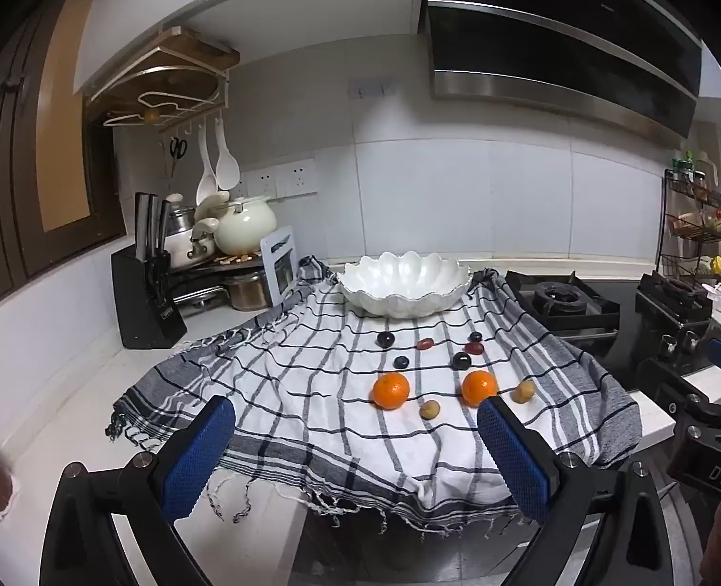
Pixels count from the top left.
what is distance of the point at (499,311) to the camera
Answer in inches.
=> The camera sees the point at (499,311) at a depth of 21.0 in.
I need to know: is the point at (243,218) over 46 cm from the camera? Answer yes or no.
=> Yes
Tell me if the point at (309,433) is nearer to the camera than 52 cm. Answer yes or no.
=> Yes
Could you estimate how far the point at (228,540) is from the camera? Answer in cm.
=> The camera sees the point at (228,540) at a depth of 18.0 cm.
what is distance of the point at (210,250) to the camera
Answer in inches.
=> The point at (210,250) has a depth from the camera of 26.3 in.
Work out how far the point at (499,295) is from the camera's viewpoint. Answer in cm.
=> The camera sees the point at (499,295) at a depth of 55.2 cm.
